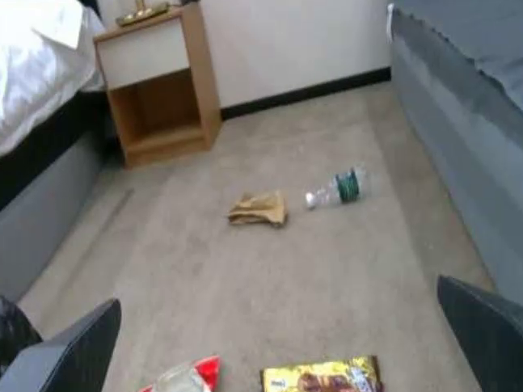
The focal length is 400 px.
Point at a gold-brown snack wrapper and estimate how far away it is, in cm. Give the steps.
Position in the image: (322, 382)
Edges: (262, 391), (380, 377)
Apparent span = √((380 - 262)² + (391 - 377)²) = 119 px
Actual span ≈ 20.0 cm
Distance from the camera = focal length · actual span / apparent span = 400 · 20.0 / 119 = 67.2 cm
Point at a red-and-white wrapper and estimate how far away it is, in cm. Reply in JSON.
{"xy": [180, 391], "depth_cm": 71.4}
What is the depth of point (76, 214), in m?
1.534
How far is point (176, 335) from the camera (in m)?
0.890
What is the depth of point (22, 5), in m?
1.358
